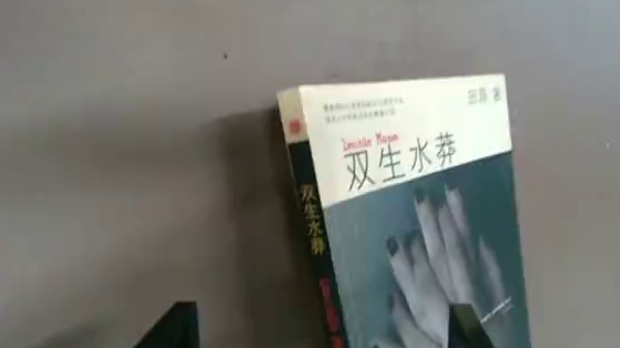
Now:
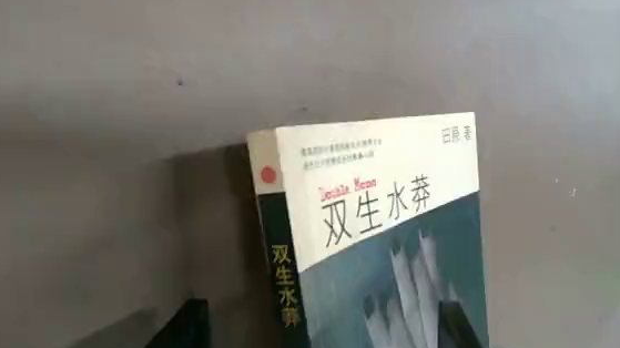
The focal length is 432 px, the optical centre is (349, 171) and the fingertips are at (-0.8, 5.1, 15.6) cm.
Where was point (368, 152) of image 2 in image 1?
[390, 110]
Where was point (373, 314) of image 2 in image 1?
[397, 252]
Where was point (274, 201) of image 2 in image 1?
[300, 148]
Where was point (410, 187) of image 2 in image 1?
[434, 143]
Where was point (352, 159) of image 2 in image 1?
[373, 115]
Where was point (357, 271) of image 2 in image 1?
[380, 214]
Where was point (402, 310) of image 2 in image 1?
[426, 253]
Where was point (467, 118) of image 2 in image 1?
[496, 79]
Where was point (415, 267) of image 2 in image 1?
[440, 216]
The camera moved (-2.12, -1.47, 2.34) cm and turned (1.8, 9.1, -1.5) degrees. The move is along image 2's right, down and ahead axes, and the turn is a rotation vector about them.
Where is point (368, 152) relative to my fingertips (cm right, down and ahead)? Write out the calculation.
Same point in image 1: (390, 110)
Lens distortion: small
Corrected for the turn = (390, 110) rotated by (-1.8, -9.1, 1.5) degrees = (323, 124)
Disparity in x = 323 - 368 = -45 px
Pixels from centre = 323 - 349 = -26 px
Depth = (focal length · move right - pixels from centre · move ahead) / disparity = (432 · (-2.12) - (-26) · 2.34) / (-45) = (-915.84 - (-60.84)) / (-45) = -855 / (-45) = 19.0 cm
Right of the camera = (x - centre x) · depth / focal length = (368 - 349) · 19.0 / 432 = 0.8 cm
Down from the camera = (y - centre y) · depth / focal length = (152 - 171) · 19.0 / 432 = -0.8 cm
From the fingertips = (right, down, depth) - fingertips = (0.8, -0.8, 19.0) - (-0.8, 5.1, 15.6) = (1.6, -5.9, 3.4) cm
Between the fingers? no
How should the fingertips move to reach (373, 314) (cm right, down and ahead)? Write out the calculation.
Same point in image 1: (397, 252)
Lens distortion: small
Corrected for the turn = (397, 252) rotated by (-1.8, -9.1, 1.5) degrees = (326, 266)
Disparity in y = 266 - 314 = -48 px
Pixels from centre = 266 - 171 = 95 px
Depth = (focal length · move down - pixels from centre · move ahead) / disparity = (432 · (-1.47) - 95 · 2.34) / (-48) = (-635.04 - 222.3) / (-48) = -857.34 / (-48) = 17.9 cm
Right of the camera = (x - centre x) · depth / focal length = (373 - 349) · 17.9 / 432 = 1.0 cm
Down from the camera = (y - centre y) · depth / focal length = (314 - 171) · 17.9 / 432 = 5.9 cm
From the fingertips = (right, down, depth) - fingertips = (1.0, 5.9, 17.9) - (-0.8, 5.1, 15.6) = (1.8, 0.8, 2.3) cm
Between the fingers? no
